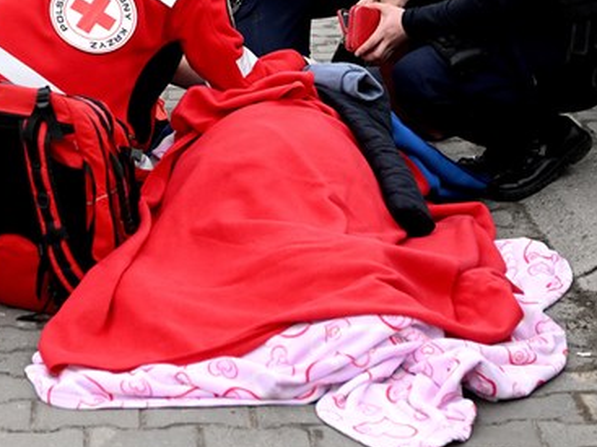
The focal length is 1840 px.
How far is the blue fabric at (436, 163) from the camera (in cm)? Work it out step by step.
Endpoints: (390, 120), (485, 194)
Physical size ≈ 34.4 cm
Size in pixels = √((485 − 390)² + (194 − 120)²) = 120 px
Depth = focal length × physical size / size in pixels = 1840 × 34.4 / 120 = 527.5 cm
